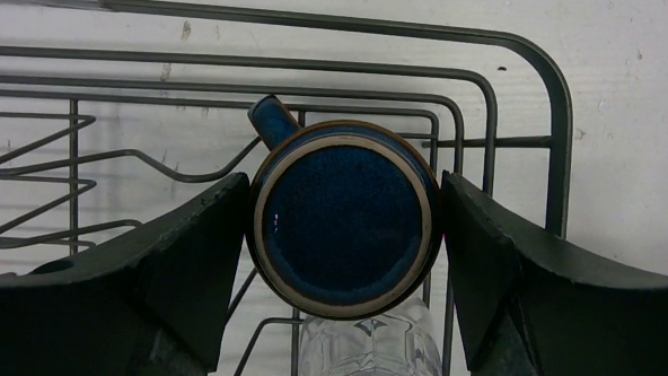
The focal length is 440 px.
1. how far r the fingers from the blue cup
roughly 12mm
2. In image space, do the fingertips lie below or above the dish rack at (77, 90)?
below
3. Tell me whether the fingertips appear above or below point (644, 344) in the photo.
above
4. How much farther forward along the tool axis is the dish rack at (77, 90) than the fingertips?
roughly 90mm
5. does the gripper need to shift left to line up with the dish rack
yes
